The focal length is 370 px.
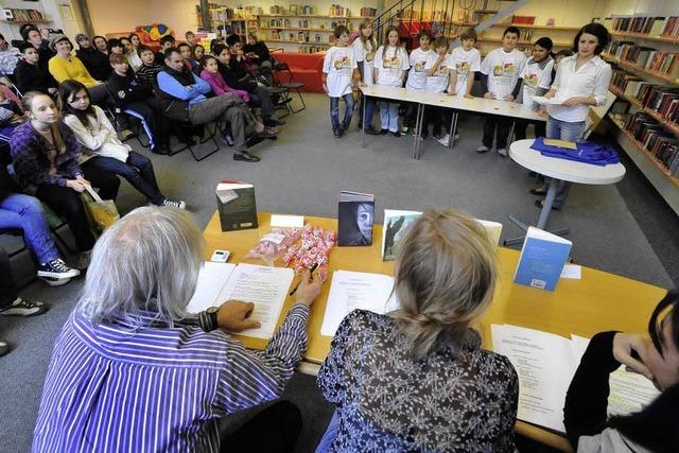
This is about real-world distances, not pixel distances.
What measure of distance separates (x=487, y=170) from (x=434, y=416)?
399 centimetres

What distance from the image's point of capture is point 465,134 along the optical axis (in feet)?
18.2

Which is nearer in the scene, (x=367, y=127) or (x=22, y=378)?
(x=22, y=378)

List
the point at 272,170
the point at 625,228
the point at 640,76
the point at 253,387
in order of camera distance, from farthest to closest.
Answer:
the point at 640,76, the point at 272,170, the point at 625,228, the point at 253,387

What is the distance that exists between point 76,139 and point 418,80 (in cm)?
410

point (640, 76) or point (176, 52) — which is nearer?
point (176, 52)

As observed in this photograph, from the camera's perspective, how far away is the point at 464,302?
0.80 metres

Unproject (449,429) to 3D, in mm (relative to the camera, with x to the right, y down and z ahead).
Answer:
(231, 427, 781)

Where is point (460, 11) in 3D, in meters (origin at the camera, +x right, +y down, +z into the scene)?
(2.69, -4.77, 8.21)

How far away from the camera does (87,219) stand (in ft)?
8.77

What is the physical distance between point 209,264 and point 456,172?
3.40 metres

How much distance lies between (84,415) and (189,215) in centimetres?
51

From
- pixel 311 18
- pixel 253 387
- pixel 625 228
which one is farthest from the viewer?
pixel 311 18

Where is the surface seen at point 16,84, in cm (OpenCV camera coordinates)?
(-437, -192, 502)

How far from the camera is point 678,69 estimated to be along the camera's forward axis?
388cm

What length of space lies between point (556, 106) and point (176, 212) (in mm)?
3480

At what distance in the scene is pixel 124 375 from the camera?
817 millimetres

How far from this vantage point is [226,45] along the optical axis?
19.7 ft

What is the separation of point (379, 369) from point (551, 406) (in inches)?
21.8

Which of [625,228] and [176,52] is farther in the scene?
[176,52]

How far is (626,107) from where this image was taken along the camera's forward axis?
5246 millimetres

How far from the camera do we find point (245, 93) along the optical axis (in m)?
5.00

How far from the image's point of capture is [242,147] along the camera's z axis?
4.45m
